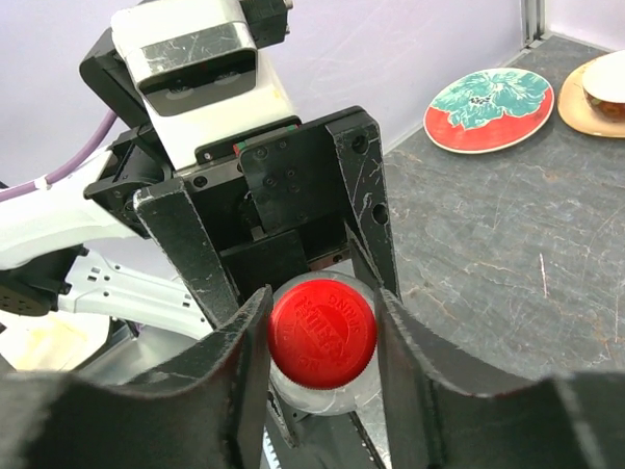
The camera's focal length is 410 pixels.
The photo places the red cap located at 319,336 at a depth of 4 in.
